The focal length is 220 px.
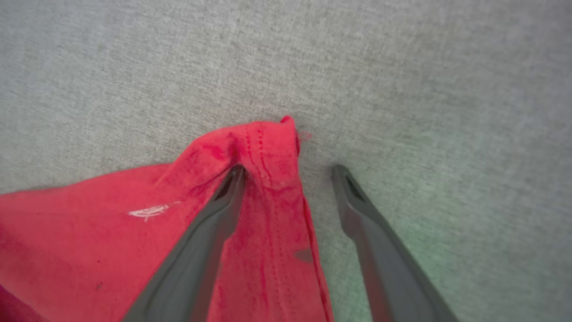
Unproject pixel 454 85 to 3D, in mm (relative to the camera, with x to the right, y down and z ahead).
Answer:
(65, -28, 81)

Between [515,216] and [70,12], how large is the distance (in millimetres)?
228

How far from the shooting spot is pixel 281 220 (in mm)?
96

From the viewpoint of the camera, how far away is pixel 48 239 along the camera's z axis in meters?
0.119

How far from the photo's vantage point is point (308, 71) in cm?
8.9

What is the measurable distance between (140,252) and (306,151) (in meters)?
0.100

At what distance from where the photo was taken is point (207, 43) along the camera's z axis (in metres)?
0.094

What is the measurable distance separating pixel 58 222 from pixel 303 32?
16.2 centimetres

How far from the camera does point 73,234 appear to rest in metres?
0.115

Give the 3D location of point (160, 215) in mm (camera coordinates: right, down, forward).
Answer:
(-61, 29, 107)

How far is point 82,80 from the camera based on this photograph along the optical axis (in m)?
0.107

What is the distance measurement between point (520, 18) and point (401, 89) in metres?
0.052

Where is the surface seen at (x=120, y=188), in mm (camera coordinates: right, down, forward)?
(-81, 15, 106)

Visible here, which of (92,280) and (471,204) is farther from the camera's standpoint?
(92,280)

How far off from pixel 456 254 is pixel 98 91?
0.181 meters

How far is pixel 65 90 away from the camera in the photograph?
0.360 ft

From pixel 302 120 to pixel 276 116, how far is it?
0.037 ft

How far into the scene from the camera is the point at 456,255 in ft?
0.285

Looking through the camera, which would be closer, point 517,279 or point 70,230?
point 517,279

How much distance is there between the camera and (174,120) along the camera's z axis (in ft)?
0.327

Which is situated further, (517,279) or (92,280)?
(92,280)
